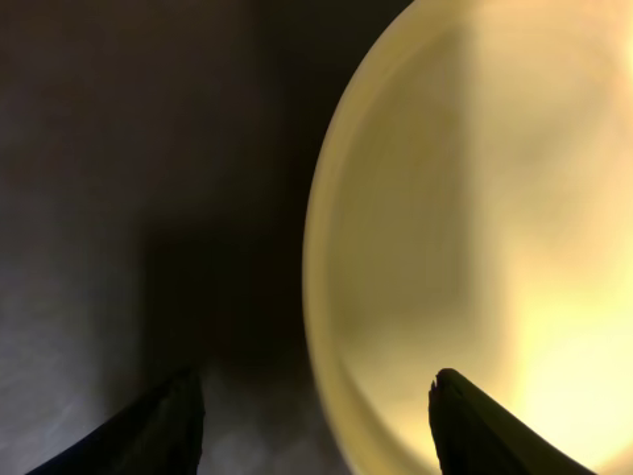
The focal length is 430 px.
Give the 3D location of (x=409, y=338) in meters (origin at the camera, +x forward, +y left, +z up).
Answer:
(0.127, -0.028, -0.030)

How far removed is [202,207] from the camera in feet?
0.369

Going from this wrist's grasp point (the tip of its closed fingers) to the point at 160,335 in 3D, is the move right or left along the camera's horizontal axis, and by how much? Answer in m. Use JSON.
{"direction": "left", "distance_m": 0.040}

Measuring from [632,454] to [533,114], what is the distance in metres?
0.130

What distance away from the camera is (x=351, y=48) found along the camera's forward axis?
0.125 metres

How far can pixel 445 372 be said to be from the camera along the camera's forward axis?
0.091m

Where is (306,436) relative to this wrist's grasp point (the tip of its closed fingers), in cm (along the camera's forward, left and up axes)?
(2.6, 0.2, -2.3)

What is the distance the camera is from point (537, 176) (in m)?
0.141

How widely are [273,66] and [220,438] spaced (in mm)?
102

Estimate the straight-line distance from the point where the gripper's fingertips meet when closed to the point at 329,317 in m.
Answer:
0.028

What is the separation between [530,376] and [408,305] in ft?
0.180

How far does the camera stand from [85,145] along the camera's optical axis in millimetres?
104

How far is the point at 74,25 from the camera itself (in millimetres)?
103

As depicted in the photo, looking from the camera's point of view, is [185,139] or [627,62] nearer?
[185,139]

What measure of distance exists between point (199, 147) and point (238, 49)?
29 millimetres

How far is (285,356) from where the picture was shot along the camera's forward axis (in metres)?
0.120

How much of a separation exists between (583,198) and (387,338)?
0.288 ft

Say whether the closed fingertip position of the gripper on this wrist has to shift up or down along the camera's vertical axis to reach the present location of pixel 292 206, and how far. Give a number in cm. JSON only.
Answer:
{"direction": "up", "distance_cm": 4.3}

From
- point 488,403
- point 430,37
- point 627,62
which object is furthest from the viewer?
point 627,62

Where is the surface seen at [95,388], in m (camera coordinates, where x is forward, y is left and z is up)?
(0.105, 0.054, -0.037)

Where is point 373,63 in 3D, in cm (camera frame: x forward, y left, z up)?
(11.5, -1.5, 4.7)

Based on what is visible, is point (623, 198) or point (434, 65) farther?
point (623, 198)

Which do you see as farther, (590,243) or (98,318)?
(590,243)

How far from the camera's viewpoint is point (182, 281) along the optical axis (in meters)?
0.111

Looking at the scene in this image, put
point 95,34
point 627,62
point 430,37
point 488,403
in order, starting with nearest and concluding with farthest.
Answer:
point 488,403
point 95,34
point 430,37
point 627,62

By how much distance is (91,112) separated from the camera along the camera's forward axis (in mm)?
104

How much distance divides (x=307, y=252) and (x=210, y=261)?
26mm
